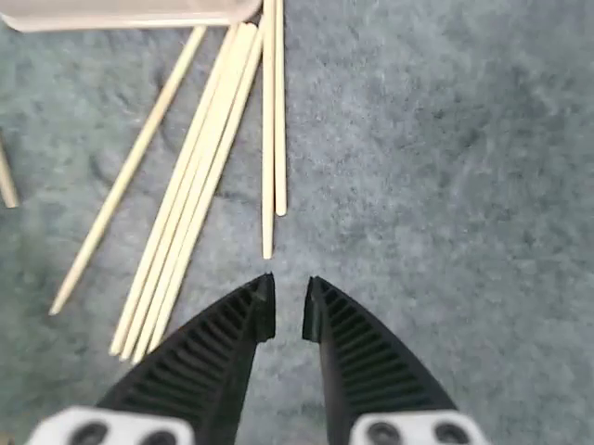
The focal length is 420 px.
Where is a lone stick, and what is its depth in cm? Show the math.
Pixel: (130, 175)
Edge pixels: (54, 313), (201, 28)
Size in pixels = √((201 - 54)² + (313 - 28)²) = 321 px
Physical size ≈ 18.3 cm
Distance = focal length · physical size / size in pixels = 420 · 18.3 / 321 = 23.9 cm
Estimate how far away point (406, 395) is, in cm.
8.6
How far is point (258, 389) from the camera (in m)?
0.239
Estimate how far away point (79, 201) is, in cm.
23.9
